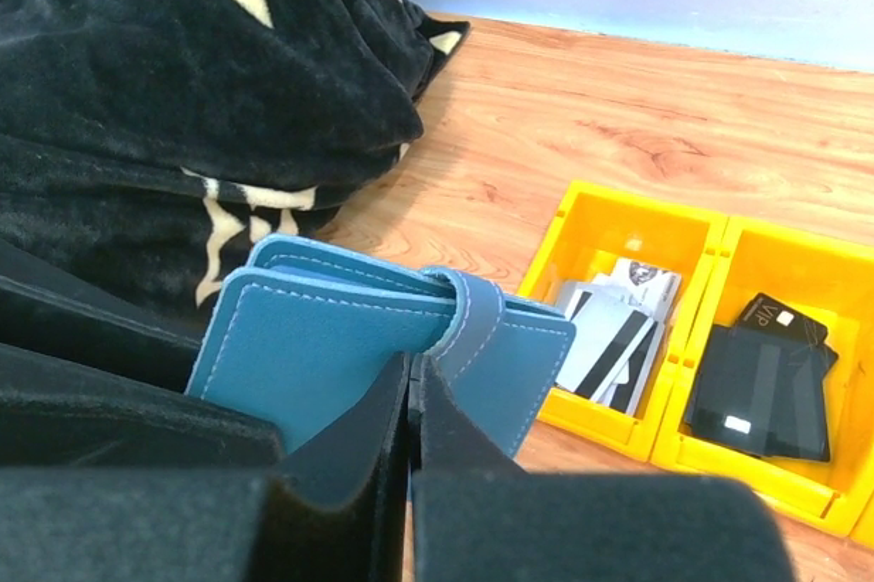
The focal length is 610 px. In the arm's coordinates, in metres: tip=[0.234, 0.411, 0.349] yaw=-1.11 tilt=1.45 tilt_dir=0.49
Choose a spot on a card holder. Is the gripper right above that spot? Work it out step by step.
Card holder: pixel (323, 309)
Spot straight below the gripper: (416, 372)
Offset right in the picture ~ -0.013 m
Offset up in the picture ~ 0.004 m
Picture right, in the arm's axes = (cos(yaw), sin(yaw)) = (cos(-1.11), sin(-1.11)) = (0.445, -0.896)
Picture up, in the arm's axes = (-sin(yaw), cos(yaw)) = (0.896, 0.445)
Move = offset right * picture right + offset up * picture up = -0.013 * (0.445, -0.896) + 0.004 * (0.896, 0.445) = (-0.002, 0.013) m
Target = tip + move = (0.234, 0.411) + (-0.002, 0.013) = (0.232, 0.424) m
Length of the move = sqrt((-0.002)**2 + 0.013**2) = 0.013 m
Lined up (within 0.02 m)? 0.013 < 0.02, so yes
